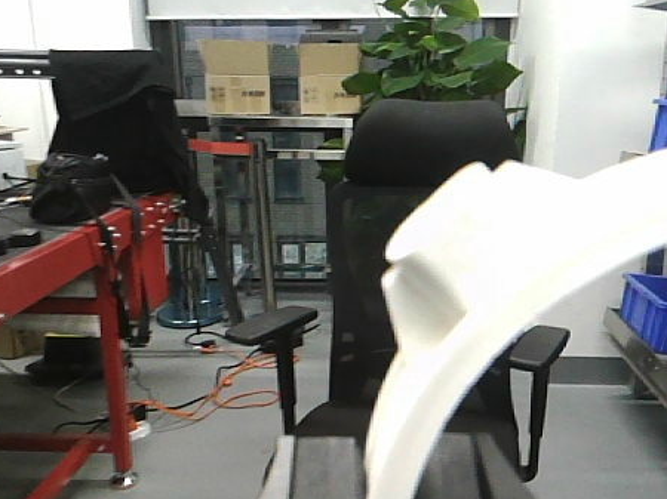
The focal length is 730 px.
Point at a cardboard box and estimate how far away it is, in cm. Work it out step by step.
Location: (236, 62)
Endpoints: (234, 40), (234, 113)
Span in pixels = 113 − 40 = 73 px
Real span ≈ 28.3 cm
Depth = focal length × real span / span in pixels = 730 × 28.3 / 73 = 283.0 cm
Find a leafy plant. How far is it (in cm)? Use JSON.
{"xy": [433, 62], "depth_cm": 293.3}
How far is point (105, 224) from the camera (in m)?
1.925
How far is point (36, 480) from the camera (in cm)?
213.4
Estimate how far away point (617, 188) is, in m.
0.083
